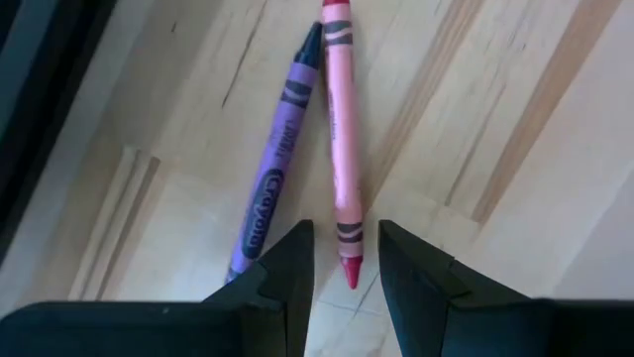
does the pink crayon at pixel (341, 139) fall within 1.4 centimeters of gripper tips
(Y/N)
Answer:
N
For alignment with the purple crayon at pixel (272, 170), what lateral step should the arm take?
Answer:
Just about 0.9 inches to the left.
